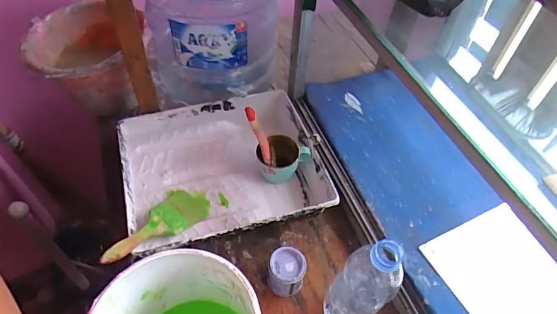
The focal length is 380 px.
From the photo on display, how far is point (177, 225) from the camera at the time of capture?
60.7 centimetres

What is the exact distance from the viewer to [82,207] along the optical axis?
52.05 inches

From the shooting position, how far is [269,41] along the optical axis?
2.425 feet

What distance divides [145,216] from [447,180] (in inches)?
21.49

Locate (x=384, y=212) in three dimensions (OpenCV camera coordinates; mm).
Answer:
(184, 96, 657)

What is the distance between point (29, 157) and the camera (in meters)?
1.23

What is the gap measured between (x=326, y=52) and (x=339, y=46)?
1.66 inches

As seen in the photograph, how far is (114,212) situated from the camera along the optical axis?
1285mm

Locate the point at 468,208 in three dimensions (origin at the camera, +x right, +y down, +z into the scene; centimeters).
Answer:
(33.6, 9.1, 67.0)

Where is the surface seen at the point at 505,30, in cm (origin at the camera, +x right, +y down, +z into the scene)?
(40.1, -22.3, 66.9)

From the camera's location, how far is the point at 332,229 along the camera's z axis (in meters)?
0.68

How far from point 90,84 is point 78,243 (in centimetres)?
87.6

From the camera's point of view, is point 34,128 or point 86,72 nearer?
point 86,72

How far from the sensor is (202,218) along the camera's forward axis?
2.153 ft

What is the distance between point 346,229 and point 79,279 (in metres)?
1.01

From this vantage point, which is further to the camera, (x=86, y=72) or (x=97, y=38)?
(x=97, y=38)

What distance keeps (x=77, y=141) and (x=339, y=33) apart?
0.80 m

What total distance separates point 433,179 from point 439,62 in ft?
1.06

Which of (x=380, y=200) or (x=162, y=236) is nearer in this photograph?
(x=162, y=236)

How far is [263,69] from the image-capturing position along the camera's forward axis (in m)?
0.78

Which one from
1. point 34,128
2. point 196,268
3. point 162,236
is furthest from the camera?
point 34,128

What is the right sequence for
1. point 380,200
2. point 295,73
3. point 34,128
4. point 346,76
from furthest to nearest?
point 34,128 > point 346,76 > point 295,73 > point 380,200

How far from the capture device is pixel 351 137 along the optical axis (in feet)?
2.54
